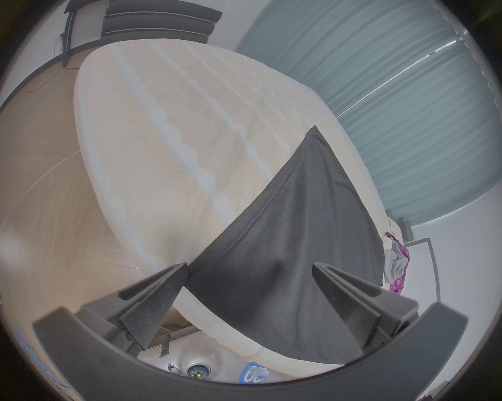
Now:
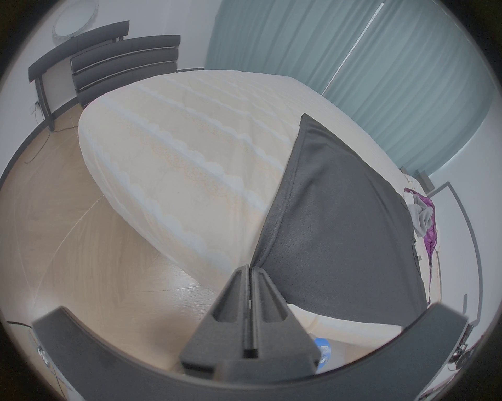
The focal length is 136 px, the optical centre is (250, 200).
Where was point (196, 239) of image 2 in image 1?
[137, 236]
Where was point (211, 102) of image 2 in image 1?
[218, 81]
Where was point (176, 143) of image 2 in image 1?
[156, 113]
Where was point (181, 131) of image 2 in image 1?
[168, 100]
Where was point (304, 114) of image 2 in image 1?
[314, 127]
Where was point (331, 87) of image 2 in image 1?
[348, 113]
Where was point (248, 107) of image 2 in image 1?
[257, 99]
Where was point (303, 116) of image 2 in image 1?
[312, 129]
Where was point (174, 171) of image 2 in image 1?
[139, 144]
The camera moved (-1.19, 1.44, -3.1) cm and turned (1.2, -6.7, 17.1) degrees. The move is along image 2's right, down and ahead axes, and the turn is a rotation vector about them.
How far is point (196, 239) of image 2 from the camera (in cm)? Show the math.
In image 1: (137, 236)
Lens distortion: too large to triangulate
Depth ≈ 12.2 cm
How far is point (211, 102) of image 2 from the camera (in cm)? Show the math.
In image 1: (218, 81)
Lens distortion: too large to triangulate
Depth ≈ 22.8 cm
